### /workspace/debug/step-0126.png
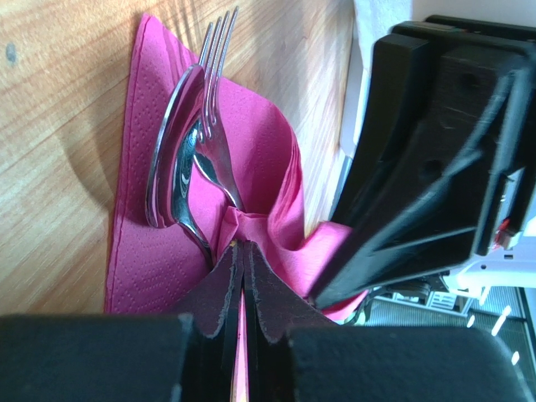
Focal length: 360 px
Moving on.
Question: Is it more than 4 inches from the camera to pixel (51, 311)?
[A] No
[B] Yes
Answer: A

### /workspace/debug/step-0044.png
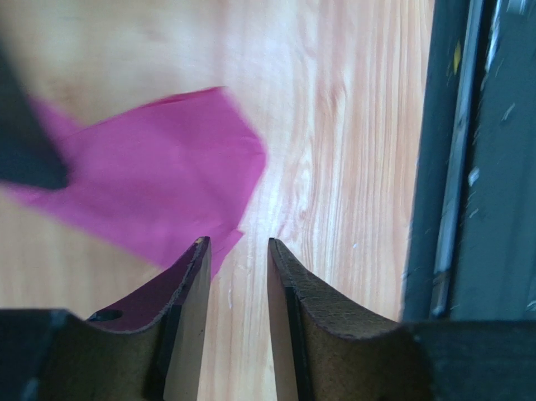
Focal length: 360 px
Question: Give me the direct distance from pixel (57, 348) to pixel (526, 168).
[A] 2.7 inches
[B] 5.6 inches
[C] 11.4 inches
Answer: C

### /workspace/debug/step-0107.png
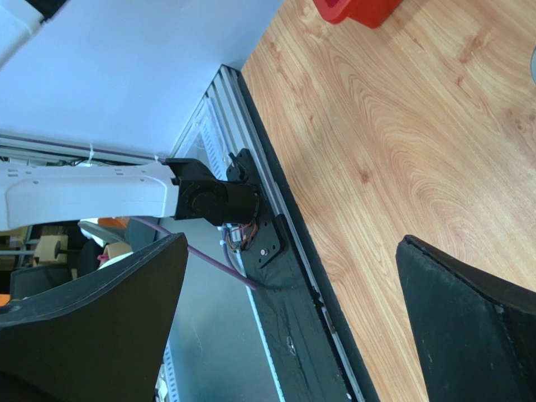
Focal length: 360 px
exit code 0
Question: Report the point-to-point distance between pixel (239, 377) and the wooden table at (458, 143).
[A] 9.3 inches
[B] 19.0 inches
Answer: B

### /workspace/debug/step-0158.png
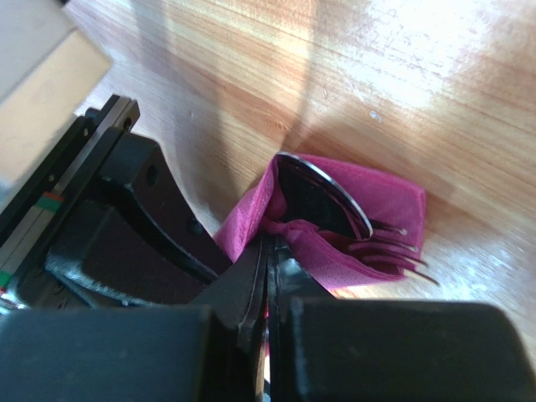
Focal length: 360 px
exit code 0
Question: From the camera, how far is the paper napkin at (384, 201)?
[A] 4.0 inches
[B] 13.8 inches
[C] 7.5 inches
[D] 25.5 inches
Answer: A

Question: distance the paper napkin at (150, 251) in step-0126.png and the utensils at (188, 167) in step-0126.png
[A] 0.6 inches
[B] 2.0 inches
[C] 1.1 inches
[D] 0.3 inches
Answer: C

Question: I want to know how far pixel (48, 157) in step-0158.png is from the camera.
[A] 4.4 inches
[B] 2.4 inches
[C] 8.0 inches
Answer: A

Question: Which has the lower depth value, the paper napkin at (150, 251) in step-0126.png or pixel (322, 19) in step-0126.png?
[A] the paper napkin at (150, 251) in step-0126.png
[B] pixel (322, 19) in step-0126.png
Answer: A

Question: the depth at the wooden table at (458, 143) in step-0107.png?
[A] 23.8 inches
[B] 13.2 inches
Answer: B

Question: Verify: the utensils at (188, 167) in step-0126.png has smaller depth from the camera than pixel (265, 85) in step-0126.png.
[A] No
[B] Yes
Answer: B

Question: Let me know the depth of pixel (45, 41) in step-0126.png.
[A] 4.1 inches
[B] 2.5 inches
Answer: B

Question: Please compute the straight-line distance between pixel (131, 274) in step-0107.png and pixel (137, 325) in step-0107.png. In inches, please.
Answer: 0.6 inches

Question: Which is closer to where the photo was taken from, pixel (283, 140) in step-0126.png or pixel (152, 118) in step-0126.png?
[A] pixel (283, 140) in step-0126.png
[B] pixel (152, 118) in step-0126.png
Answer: B

